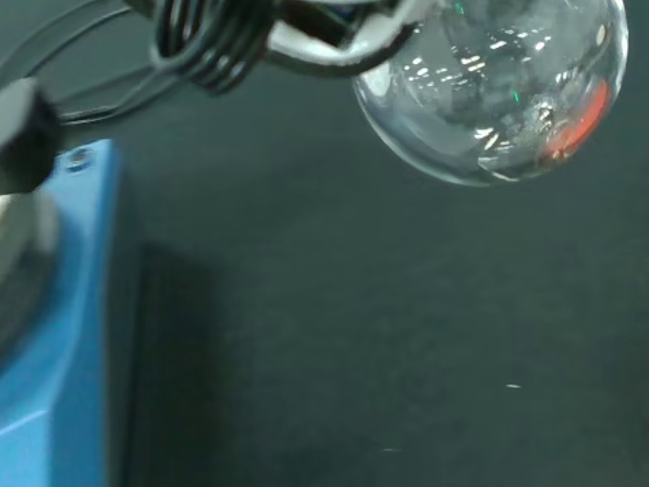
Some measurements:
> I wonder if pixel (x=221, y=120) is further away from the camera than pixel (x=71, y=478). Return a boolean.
True
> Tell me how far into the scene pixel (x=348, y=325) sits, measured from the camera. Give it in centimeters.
33.3 cm
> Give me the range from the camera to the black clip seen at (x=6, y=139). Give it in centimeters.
26.1 cm
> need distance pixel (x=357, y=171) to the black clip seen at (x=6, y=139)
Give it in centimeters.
17.8 cm
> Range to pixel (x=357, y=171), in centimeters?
39.8 cm
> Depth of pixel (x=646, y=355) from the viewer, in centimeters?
28.1 cm
